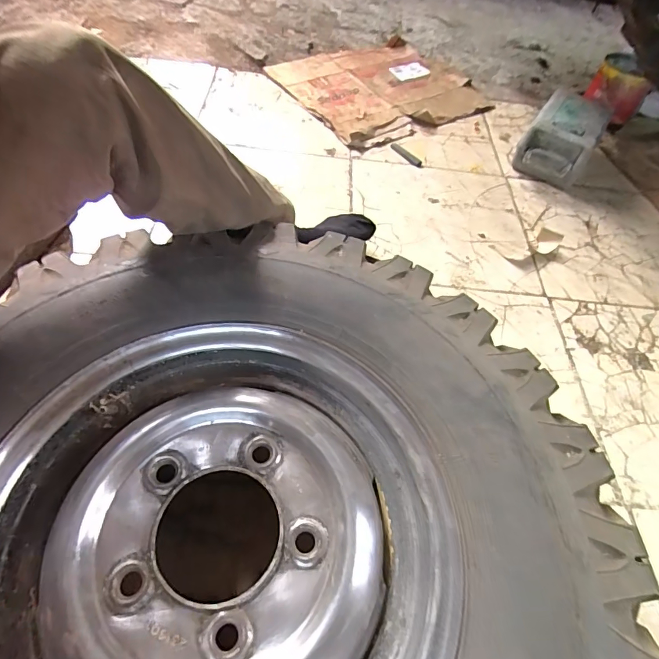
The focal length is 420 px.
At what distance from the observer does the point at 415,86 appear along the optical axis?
3.632ft

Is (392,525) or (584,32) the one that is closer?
(392,525)

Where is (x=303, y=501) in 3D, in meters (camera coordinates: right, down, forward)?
(-0.026, 0.173, 0.419)

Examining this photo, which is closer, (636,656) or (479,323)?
(636,656)

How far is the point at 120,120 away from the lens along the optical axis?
373mm

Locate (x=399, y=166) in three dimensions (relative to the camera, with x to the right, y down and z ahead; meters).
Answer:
(0.164, -0.383, 0.978)

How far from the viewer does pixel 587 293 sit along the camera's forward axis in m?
0.806

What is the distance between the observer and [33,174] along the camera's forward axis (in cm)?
34.0

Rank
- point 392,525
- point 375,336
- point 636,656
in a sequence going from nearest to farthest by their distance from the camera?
point 636,656
point 392,525
point 375,336

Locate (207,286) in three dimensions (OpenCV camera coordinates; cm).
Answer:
(-14.7, -5.2, 49.9)

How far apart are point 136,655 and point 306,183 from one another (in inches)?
33.16

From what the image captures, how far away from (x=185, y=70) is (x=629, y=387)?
1276 millimetres

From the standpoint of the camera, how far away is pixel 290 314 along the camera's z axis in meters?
0.499

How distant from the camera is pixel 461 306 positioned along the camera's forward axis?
1.660ft

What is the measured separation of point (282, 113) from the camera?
1075 millimetres

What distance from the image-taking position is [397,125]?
102.8cm

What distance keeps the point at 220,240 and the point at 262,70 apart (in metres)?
0.843

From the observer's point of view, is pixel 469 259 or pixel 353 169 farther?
pixel 353 169

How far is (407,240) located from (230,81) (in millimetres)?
703

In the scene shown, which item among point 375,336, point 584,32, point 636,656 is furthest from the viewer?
point 584,32

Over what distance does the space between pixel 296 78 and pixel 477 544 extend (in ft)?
3.878

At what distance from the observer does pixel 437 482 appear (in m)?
0.412

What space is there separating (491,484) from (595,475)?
107 millimetres
